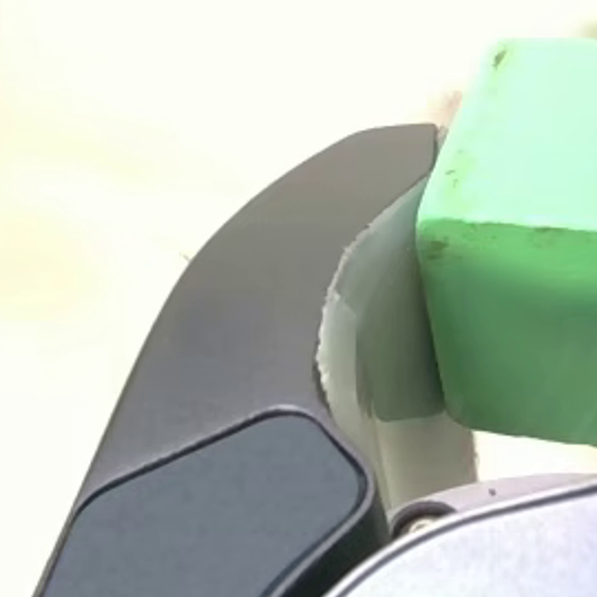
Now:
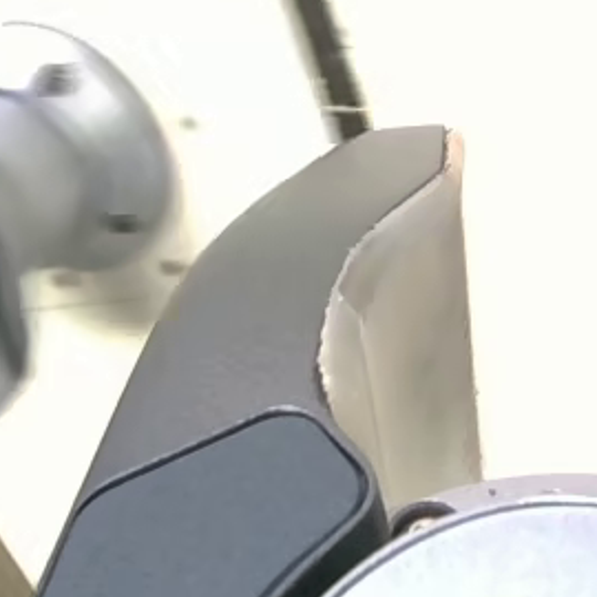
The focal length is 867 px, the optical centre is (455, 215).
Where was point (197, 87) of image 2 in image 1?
out of view
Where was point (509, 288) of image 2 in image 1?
out of view
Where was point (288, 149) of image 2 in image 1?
out of view
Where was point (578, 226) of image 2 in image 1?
out of view
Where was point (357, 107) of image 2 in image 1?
out of view
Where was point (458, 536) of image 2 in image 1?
on the gripper
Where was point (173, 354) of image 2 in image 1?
on the gripper
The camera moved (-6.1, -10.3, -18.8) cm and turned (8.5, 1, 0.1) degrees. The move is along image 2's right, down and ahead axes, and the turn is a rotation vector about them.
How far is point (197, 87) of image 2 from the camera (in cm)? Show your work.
Same point in image 1: out of view, so can't triangulate
Estimated depth ≈ 32.0 cm
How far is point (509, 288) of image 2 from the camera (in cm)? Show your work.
Same point in image 1: out of view, so can't triangulate
Estimated depth ≈ 33.1 cm
